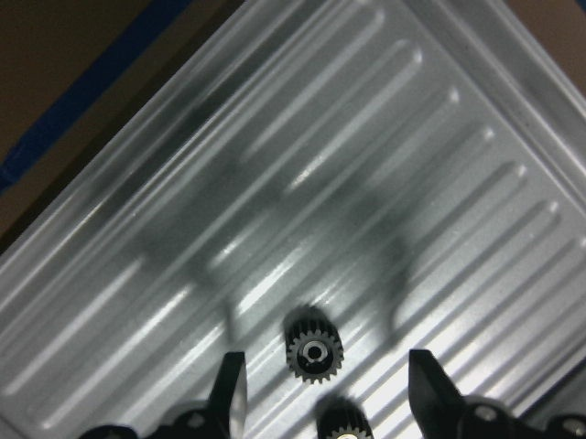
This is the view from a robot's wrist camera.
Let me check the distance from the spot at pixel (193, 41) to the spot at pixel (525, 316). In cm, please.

16.4 centimetres

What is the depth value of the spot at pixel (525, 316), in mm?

168 millimetres

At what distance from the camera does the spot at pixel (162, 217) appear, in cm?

15.9 centimetres

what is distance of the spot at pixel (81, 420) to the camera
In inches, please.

6.6 inches

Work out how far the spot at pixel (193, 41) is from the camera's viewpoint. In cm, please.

15.3 centimetres

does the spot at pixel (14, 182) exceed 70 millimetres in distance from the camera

yep

